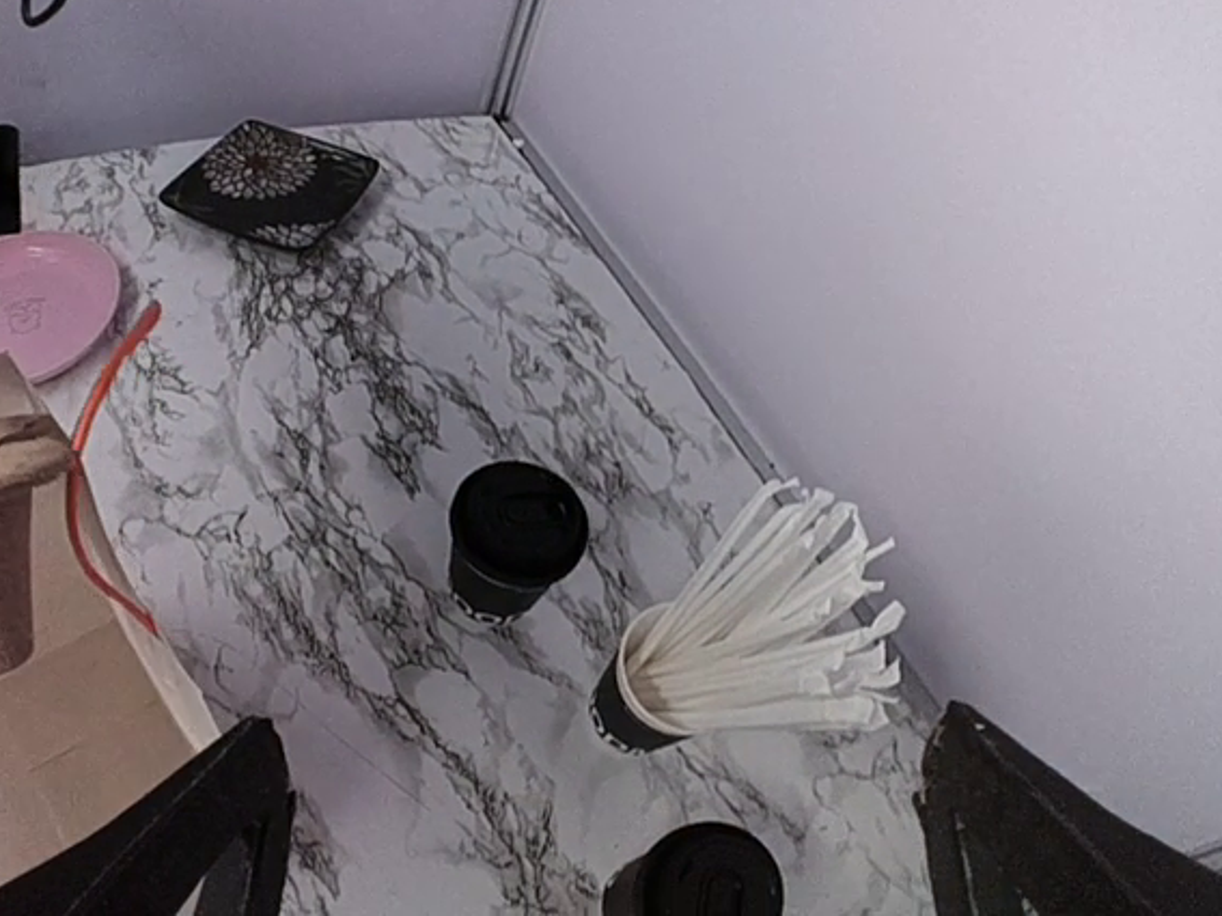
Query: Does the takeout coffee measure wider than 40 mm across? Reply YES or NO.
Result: YES.
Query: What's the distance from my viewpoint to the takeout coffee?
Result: About 441 mm from the camera.
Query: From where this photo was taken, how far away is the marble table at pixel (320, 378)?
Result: The marble table sits about 616 mm away.
